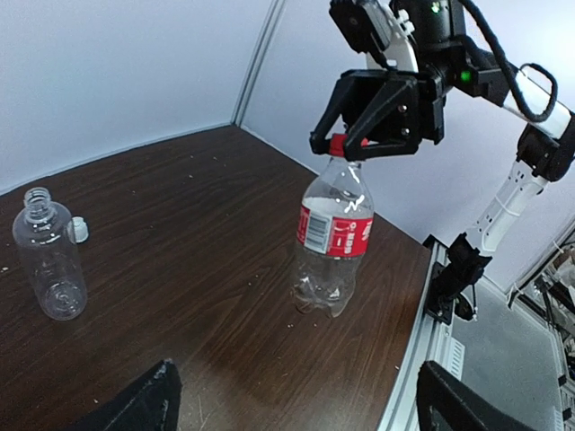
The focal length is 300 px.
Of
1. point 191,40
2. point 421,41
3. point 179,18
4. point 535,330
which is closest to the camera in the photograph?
point 421,41

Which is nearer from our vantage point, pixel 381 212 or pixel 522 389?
pixel 522 389

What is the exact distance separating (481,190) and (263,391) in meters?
0.697

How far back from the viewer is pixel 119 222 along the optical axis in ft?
1.462

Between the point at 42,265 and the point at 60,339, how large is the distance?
0.114 metres

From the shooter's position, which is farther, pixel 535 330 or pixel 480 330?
pixel 535 330

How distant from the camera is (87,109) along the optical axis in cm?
47.7

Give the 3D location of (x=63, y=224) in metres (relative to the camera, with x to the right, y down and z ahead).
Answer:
(-0.228, -0.001, 0.237)

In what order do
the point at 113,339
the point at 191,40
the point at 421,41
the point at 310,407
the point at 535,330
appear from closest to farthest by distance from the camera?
the point at 421,41
the point at 113,339
the point at 310,407
the point at 191,40
the point at 535,330

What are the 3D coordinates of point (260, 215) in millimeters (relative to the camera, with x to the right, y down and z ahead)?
(-70, -18, 597)

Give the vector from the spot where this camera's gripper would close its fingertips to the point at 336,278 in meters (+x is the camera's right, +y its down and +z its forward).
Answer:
(0.034, -0.007, 0.160)

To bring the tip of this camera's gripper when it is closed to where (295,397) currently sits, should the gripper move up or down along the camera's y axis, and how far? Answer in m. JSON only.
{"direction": "down", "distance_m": 0.164}

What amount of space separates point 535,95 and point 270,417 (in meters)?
0.534

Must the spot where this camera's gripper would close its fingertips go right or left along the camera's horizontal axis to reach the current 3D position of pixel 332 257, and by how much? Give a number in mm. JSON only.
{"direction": "right", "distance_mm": 29}

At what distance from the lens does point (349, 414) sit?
1.120 ft

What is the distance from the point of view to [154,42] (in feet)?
1.703

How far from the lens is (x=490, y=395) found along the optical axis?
0.427 metres

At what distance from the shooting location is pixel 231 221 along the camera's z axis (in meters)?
0.553

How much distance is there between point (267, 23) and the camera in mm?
758

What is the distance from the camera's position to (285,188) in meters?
0.715

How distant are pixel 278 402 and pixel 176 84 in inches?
27.59

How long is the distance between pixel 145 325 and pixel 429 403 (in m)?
0.356

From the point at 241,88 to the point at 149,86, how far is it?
35.1 cm

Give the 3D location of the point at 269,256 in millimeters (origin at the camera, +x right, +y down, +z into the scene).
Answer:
(-45, 55, 521)

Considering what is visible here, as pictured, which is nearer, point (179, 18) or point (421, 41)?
point (421, 41)

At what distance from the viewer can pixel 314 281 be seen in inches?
10.04

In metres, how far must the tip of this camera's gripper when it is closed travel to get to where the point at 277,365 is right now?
0.305
